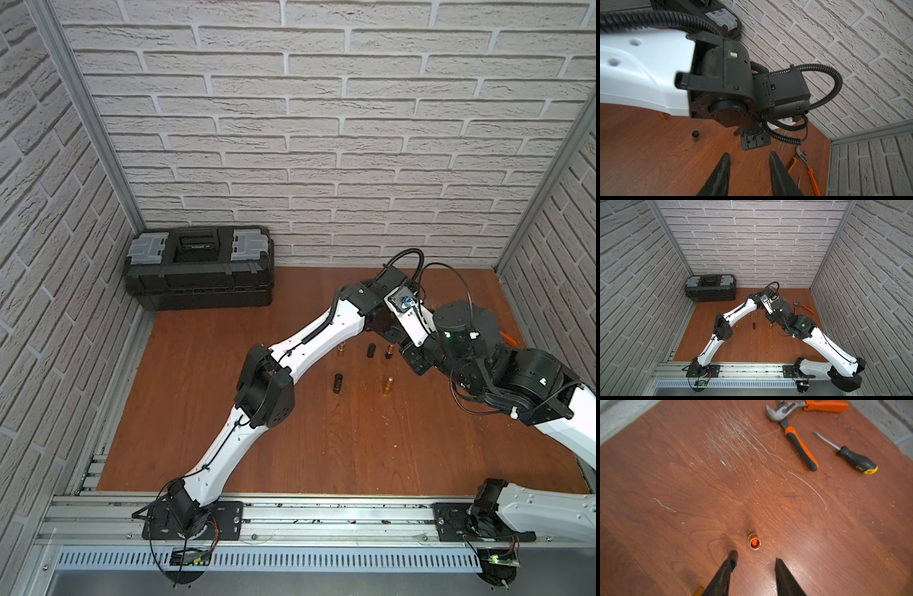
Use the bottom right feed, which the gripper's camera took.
Input: What's the forward offset of the lipstick at (754,542) from the fingertips along the tool axis, in cm? Leave out the unit.
Output: 7.6
Input: Is the gripper lined up with the lipstick at (754,542) to within 3 cm?
Output: Nope
